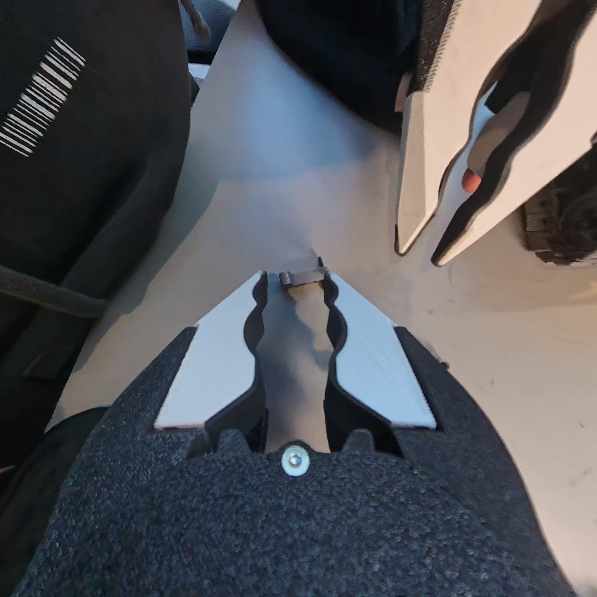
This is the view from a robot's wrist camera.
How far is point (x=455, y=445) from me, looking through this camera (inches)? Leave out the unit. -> 2.3
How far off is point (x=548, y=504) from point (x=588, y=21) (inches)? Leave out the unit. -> 8.5
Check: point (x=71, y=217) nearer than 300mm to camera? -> Yes.
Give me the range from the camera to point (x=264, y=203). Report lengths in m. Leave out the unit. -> 0.176
